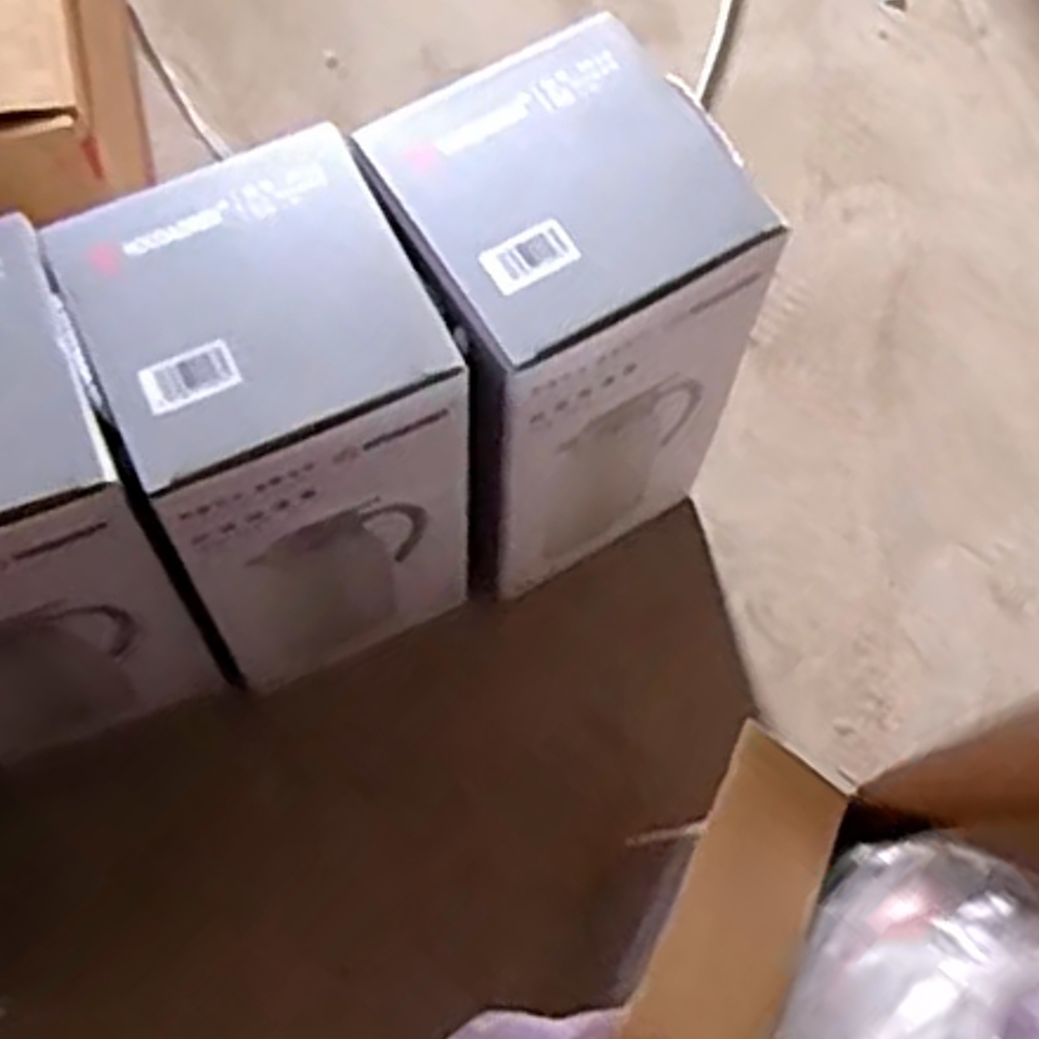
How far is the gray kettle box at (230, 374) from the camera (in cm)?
71.8
